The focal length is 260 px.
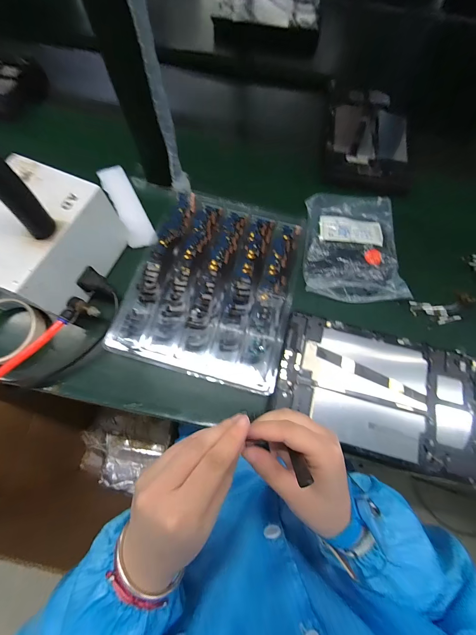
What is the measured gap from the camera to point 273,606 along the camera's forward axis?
21.5 cm

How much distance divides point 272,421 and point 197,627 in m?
0.171

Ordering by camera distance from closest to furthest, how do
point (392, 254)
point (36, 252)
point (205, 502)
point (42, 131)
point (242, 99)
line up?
point (205, 502), point (36, 252), point (392, 254), point (42, 131), point (242, 99)

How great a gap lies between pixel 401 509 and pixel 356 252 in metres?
0.318

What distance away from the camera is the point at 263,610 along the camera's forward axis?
214mm

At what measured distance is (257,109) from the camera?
3.081 feet

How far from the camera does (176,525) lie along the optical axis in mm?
156

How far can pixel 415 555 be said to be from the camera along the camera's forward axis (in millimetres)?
226

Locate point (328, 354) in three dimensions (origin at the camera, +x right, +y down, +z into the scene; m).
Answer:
(0.115, 0.048, 0.331)

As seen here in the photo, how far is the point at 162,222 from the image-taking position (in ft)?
1.313

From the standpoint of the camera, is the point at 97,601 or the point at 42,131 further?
the point at 42,131

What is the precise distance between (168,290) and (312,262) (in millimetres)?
215

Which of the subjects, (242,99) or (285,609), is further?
(242,99)

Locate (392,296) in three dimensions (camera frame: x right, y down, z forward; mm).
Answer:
(215, -29, 362)

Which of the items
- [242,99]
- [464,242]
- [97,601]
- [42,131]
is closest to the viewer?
[97,601]

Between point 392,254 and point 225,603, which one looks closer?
point 225,603

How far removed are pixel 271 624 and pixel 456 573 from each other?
0.609 ft

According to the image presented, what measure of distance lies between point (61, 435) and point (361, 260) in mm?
966

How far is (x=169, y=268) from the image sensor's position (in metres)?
0.369

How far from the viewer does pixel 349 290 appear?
1.264ft

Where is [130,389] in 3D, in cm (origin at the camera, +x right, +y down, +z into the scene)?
(-14.3, 9.5, 34.4)

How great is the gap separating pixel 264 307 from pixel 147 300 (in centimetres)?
16.0

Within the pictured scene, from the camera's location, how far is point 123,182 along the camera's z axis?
428 millimetres
